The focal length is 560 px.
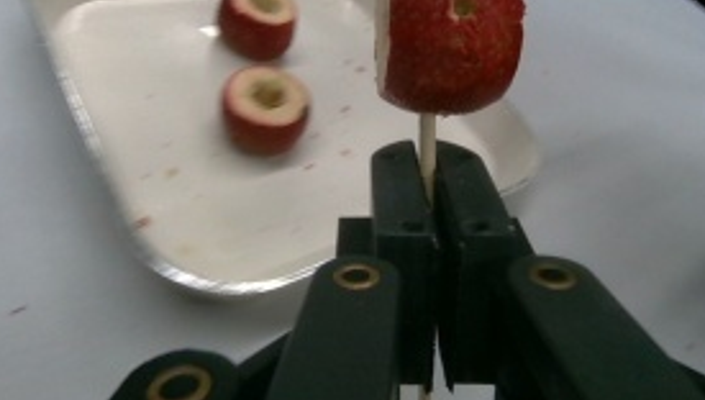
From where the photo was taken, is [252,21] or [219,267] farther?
[252,21]

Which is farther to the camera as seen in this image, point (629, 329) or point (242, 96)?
point (242, 96)

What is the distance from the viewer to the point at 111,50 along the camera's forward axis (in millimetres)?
193

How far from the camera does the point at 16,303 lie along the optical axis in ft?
0.45

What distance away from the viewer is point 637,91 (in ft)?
0.99

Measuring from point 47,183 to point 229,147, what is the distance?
53 mm

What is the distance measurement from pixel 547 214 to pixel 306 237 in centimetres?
10.0

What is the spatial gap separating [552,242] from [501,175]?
3.1cm

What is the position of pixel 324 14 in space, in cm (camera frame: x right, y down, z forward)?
(-1.3, -8.5, 24.9)

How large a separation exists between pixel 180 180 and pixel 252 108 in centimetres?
3.1

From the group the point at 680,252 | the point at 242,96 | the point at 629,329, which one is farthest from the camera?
the point at 680,252

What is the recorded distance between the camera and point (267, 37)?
201mm

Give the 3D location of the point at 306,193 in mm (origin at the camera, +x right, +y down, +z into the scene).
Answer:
(-15, -2, 181)

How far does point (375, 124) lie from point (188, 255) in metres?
0.09

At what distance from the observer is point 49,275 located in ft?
0.47

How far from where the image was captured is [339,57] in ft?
0.76

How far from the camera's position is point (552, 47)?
1.000 feet

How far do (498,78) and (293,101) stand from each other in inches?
4.19

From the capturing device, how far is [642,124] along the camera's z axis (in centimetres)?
28.1

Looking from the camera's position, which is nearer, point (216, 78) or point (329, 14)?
point (216, 78)

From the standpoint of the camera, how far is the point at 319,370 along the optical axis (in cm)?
5.6

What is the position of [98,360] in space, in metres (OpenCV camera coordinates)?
(-0.059, 0.037, 0.134)

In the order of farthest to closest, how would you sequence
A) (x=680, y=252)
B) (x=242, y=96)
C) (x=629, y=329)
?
1. (x=680, y=252)
2. (x=242, y=96)
3. (x=629, y=329)
